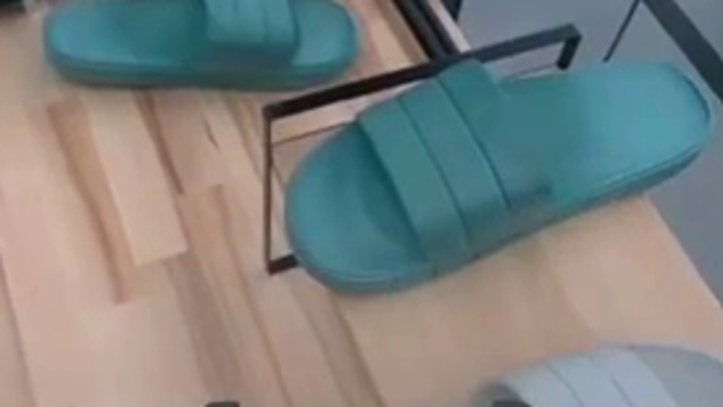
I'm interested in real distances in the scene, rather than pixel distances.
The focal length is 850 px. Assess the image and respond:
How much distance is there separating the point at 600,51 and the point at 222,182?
147.8 centimetres

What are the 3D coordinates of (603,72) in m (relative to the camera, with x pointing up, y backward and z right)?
(0.075, -0.518, 0.140)

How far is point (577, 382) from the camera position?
1.236 feet

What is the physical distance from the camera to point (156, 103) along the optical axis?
0.711m

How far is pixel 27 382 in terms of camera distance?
0.563 meters

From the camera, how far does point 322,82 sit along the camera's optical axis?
2.392ft

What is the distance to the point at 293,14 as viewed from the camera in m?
0.704

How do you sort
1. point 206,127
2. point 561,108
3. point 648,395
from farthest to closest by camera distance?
point 206,127
point 561,108
point 648,395

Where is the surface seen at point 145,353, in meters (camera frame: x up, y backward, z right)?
(-0.105, -0.583, -0.152)

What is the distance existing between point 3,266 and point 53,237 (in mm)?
42

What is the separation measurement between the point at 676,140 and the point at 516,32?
152.7 centimetres

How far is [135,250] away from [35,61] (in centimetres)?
21.6

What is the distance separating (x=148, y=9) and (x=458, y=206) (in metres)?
0.395

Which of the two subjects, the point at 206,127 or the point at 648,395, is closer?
the point at 648,395

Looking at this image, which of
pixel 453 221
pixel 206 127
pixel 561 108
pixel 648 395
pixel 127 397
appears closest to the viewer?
pixel 648 395

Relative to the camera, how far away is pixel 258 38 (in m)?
0.679

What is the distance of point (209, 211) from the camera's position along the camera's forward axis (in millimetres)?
655

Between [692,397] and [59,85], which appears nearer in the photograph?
[692,397]

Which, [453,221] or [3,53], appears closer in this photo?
[453,221]

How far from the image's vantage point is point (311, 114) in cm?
50.0

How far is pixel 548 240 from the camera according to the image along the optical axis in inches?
19.10

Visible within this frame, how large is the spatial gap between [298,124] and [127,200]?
0.706 ft

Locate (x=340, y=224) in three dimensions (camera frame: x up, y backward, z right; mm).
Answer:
(-12, -452, -12)
